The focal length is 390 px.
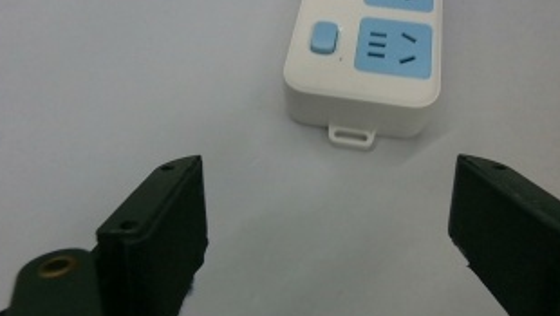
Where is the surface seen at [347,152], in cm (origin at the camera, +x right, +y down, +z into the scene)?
(3.3, -0.3, 19.0)

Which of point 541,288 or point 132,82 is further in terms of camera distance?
point 132,82

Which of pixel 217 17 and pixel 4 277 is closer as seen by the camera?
pixel 4 277

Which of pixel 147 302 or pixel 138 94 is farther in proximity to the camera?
pixel 138 94

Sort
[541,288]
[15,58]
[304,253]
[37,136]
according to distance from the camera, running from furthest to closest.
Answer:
[15,58], [37,136], [304,253], [541,288]

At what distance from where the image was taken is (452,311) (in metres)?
0.153

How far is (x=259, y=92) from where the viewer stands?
8.27 inches

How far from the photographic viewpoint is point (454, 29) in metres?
0.224

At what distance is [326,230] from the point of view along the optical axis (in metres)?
0.172

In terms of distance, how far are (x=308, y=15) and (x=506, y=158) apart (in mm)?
119

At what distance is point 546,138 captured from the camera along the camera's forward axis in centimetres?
18.7

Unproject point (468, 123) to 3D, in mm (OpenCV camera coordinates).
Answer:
(96, -17, 194)

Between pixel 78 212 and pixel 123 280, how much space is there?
133mm

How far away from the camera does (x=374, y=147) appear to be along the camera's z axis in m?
0.191

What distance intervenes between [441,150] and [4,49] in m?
0.254

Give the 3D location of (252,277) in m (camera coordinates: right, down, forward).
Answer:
(-0.012, 0.050, 0.165)

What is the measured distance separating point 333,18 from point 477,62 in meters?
0.087

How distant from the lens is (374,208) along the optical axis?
0.577 feet

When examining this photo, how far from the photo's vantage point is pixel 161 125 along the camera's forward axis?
0.668ft

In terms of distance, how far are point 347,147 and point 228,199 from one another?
62 millimetres

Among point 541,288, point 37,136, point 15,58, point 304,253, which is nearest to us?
point 541,288

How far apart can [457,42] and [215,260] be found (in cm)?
17.8

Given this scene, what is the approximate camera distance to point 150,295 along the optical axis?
70mm
